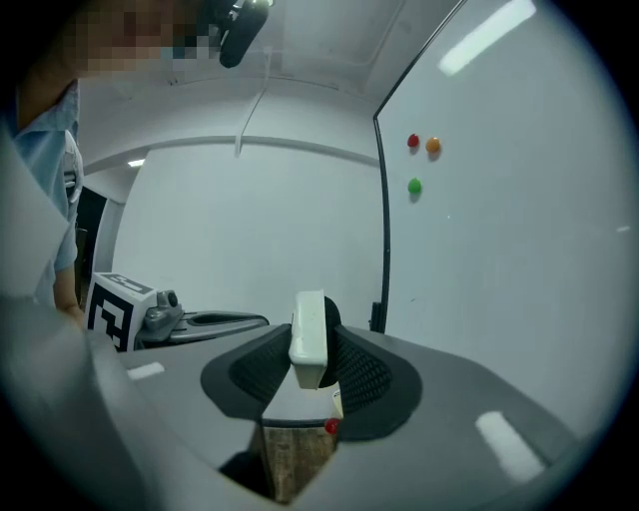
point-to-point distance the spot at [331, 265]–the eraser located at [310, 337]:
84.2 cm.
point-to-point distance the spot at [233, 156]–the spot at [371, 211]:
110.1 cm.
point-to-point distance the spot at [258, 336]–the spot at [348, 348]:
5.8 cm.
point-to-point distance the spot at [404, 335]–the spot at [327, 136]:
130.8 cm.
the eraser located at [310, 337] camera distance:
9.4 cm.
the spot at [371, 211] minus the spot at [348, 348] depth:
94.4 cm.
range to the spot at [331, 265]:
93.1 cm.
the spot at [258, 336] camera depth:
8.5 cm.
